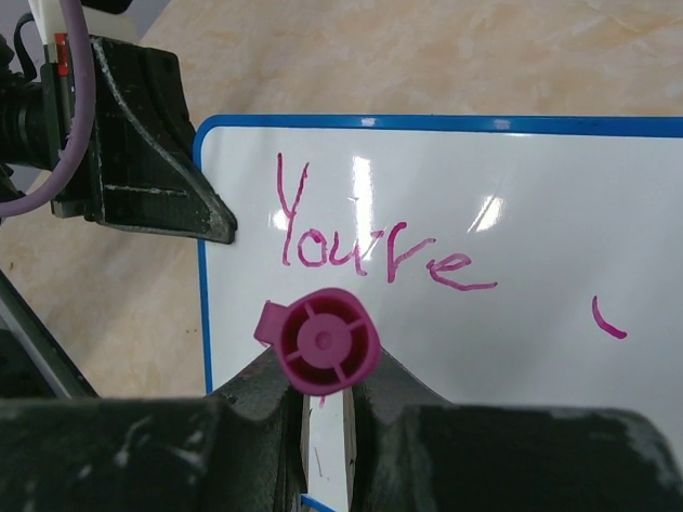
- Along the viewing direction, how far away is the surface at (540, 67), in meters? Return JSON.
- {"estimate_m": 0.315}
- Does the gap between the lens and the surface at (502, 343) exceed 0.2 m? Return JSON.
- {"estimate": false}
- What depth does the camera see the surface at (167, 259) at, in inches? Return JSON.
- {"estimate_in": 15.6}
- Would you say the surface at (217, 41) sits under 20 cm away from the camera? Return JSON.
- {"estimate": false}
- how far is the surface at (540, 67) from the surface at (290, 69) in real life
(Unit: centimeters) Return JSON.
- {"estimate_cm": 23.5}
